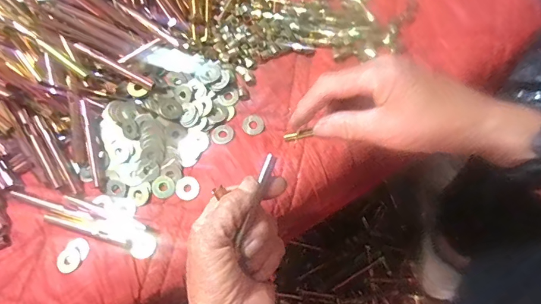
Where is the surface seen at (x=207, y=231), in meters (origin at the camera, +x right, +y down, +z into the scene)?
(-0.043, 0.055, 0.282)

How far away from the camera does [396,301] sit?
0.688 m

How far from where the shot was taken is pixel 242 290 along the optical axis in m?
0.285

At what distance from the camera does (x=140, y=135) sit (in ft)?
1.325

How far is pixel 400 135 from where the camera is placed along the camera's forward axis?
0.941ft

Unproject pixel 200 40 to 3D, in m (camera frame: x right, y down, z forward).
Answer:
(-0.075, -0.119, 0.440)

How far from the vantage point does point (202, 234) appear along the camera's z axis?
0.282 meters

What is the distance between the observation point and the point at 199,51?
440mm

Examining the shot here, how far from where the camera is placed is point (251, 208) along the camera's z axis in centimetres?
29.9

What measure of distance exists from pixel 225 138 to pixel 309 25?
0.501 ft

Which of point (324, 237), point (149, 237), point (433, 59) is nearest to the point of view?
point (149, 237)

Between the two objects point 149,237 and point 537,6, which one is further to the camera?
point 537,6

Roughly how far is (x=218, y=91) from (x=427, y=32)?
0.750 ft

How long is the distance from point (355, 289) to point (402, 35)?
0.429m

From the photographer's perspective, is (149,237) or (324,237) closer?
(149,237)

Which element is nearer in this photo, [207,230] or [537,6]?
[207,230]

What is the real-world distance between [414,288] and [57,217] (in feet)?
1.911

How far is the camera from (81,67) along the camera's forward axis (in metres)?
0.414

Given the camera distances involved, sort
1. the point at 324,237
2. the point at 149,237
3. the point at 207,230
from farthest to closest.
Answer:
1. the point at 324,237
2. the point at 149,237
3. the point at 207,230

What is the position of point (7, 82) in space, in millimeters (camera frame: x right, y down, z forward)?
(-262, -70, 410)

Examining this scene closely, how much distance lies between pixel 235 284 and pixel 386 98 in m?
0.165

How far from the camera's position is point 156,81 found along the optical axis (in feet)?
1.428

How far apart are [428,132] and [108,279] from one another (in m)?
0.296
